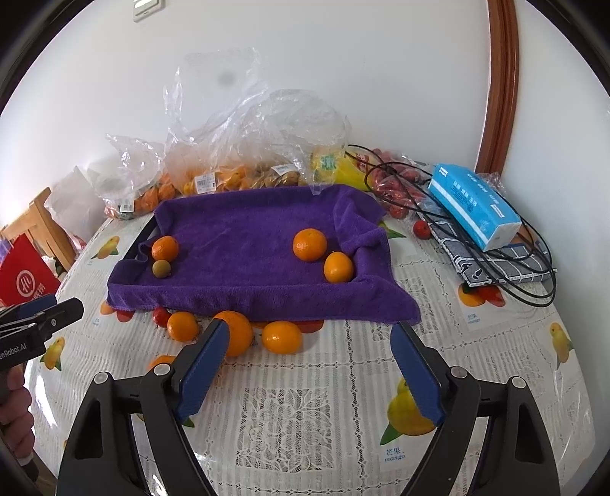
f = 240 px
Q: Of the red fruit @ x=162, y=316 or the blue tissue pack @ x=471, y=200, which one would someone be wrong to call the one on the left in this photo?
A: The blue tissue pack
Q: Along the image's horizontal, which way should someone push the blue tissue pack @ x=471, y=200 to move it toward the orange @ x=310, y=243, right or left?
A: Left
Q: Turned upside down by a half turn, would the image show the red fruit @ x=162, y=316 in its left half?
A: No
